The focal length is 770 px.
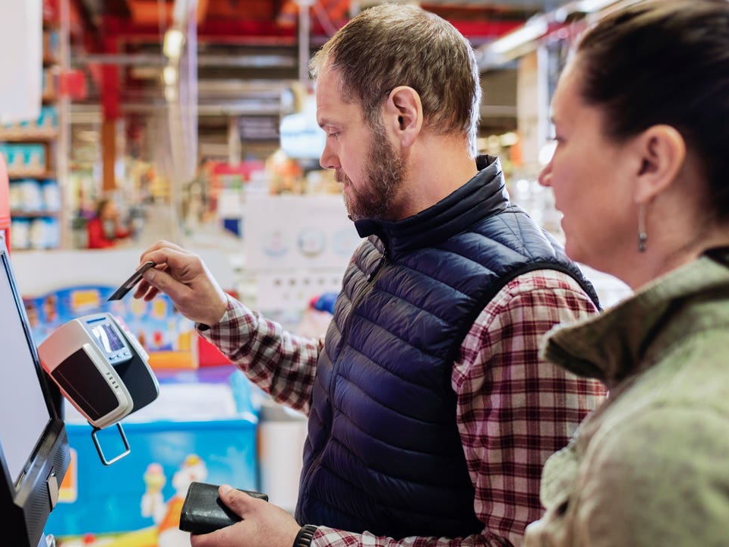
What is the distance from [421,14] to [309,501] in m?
1.00

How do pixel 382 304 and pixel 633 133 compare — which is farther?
pixel 382 304

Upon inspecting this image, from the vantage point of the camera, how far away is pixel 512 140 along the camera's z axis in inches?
716

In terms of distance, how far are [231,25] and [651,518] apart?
14915 mm

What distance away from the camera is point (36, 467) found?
1.10 m

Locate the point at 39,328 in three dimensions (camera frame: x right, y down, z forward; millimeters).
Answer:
(-1456, 246, 3397)

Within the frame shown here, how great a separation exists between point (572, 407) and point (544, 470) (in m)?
0.37

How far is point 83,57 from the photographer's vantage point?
14043 millimetres

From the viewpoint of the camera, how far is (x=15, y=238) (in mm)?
7893

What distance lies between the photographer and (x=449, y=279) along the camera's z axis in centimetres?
135

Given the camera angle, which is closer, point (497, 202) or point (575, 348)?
point (575, 348)

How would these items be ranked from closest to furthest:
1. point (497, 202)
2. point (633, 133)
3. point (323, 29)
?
1. point (633, 133)
2. point (497, 202)
3. point (323, 29)

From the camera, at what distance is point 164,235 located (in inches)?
559

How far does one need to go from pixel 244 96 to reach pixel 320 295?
19.1 metres

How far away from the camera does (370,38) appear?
59.7 inches

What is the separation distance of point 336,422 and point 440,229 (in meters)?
0.42

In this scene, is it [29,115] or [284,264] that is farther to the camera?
[284,264]

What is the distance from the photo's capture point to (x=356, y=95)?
1.51 m

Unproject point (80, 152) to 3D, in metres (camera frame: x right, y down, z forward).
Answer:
(-10.03, -4.27, 26.85)

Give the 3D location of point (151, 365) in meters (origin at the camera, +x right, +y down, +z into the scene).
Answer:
(-0.99, 0.43, 3.54)

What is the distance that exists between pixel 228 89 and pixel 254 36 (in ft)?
18.7

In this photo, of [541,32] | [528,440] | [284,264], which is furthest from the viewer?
[541,32]

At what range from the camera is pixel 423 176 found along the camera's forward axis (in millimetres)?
1527
